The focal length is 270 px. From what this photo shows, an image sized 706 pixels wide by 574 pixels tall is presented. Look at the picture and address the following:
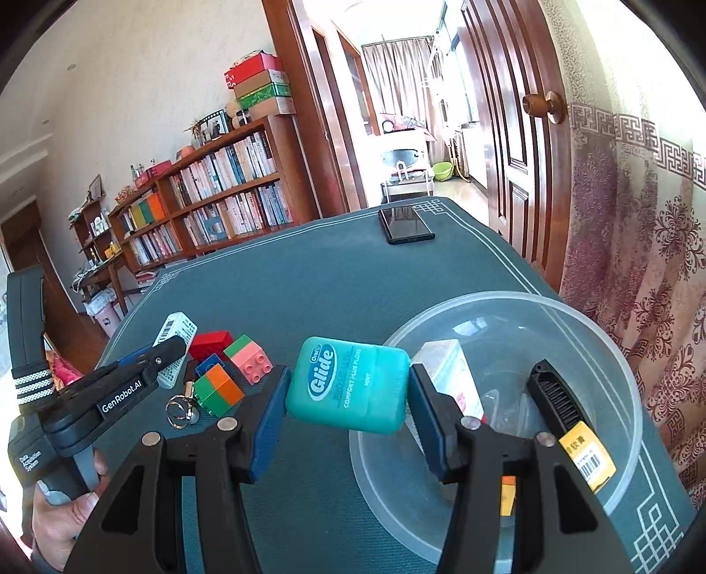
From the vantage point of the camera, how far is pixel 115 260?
1.529 metres

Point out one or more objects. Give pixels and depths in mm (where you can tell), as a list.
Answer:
- black comb (558, 402): 144 mm
- black phone (406, 225): 450 mm
- green-and-pink block (249, 360): 247 mm
- orange block (508, 495)
- white box (450, 375)
- green-and-orange block (219, 391): 224 mm

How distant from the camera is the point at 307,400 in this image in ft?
0.338

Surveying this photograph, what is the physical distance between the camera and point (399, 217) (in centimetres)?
48.7

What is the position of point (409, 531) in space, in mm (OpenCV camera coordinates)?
(33, 121, 103)

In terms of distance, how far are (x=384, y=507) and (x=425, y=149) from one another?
442.3cm

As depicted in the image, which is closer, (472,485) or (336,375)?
(472,485)

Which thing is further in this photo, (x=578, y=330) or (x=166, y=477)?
(x=578, y=330)

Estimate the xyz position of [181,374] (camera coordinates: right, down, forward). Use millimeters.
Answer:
(-212, 91, 290)

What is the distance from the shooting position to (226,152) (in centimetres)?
105.1

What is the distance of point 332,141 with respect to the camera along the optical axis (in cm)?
110.3

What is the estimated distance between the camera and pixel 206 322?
37.0 cm

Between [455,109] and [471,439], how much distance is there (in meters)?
4.528

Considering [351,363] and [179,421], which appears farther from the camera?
[179,421]

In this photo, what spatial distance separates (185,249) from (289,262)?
4.128 ft

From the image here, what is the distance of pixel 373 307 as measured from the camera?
0.310 m

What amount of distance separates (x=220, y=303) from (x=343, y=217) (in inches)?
12.64

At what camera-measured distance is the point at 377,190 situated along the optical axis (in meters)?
2.852
